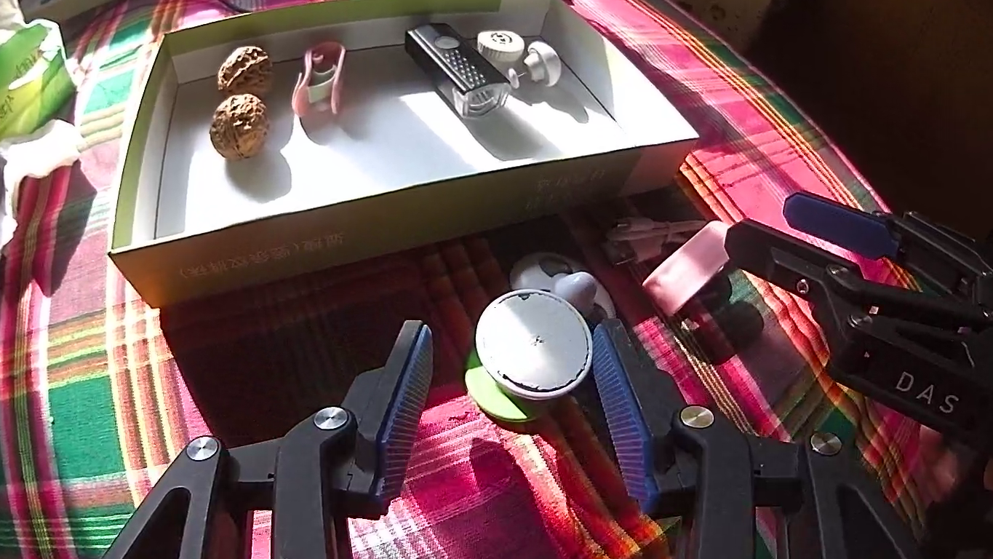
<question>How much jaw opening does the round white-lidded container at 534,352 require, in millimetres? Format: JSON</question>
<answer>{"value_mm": 34}</answer>
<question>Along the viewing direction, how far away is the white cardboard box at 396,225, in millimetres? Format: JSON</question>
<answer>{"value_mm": 148}</answer>
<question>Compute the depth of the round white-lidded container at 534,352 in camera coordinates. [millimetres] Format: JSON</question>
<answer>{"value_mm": 119}</answer>
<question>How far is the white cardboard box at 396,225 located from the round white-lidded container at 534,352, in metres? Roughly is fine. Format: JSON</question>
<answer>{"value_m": 0.06}</answer>
